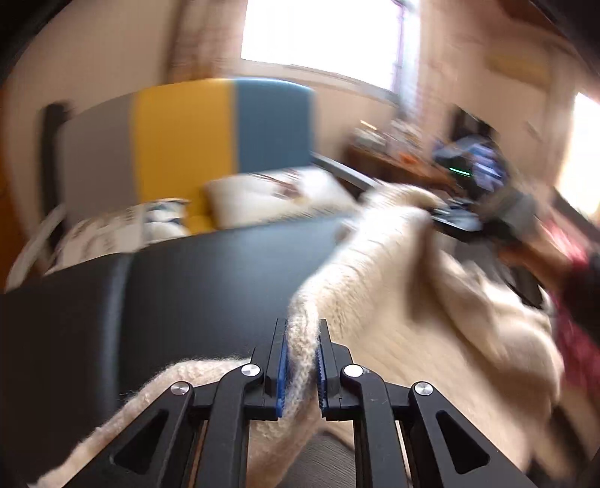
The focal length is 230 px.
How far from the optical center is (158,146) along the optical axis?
655 millimetres

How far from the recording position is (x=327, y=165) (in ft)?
3.092

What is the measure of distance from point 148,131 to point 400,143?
1.271 meters

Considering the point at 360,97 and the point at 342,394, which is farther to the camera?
the point at 360,97

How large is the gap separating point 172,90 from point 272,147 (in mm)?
492

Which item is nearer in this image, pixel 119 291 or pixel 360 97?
pixel 119 291

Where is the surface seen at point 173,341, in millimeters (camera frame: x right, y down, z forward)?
(-146, 92, 229)

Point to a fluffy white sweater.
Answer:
(412, 330)

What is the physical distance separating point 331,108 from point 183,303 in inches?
52.77

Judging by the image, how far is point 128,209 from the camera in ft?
2.009

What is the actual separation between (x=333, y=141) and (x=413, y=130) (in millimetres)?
544

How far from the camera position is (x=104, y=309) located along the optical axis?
0.236 metres

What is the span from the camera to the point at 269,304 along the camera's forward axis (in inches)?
11.33

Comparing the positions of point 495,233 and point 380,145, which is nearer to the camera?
point 495,233

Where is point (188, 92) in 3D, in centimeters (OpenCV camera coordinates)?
(-41.6, -63.1, 61.9)

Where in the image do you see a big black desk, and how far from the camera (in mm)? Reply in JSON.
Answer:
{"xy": [195, 285], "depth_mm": 303}

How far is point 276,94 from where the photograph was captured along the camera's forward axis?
77.5 cm

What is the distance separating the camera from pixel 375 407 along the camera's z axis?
0.058 meters

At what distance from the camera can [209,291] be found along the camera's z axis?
295 mm
